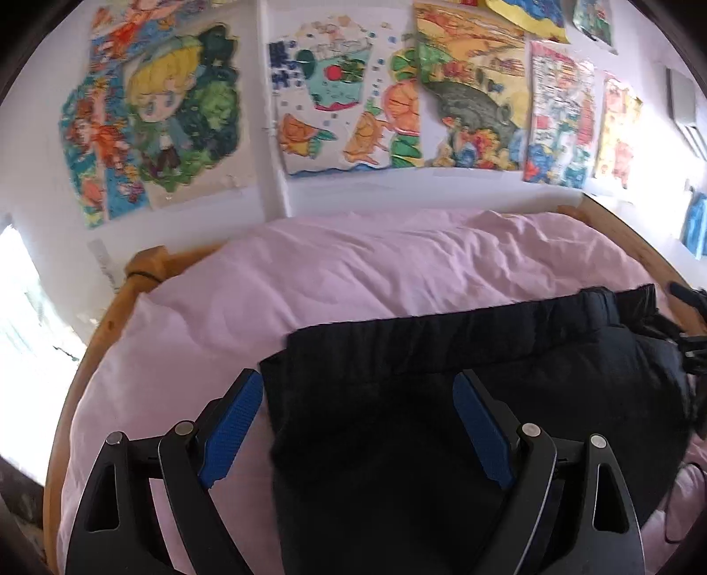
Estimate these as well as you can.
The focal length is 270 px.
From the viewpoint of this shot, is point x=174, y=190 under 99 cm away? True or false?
True.
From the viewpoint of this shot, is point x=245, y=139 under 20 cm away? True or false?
False.
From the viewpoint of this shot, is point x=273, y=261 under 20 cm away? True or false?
False.
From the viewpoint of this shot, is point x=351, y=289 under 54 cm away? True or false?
True.
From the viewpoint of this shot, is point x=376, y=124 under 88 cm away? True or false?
True.
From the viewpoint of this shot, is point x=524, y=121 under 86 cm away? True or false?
True.
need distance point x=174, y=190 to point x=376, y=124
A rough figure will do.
Estimated: 42 cm.
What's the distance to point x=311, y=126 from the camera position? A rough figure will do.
Roughly 41 cm from the viewpoint.
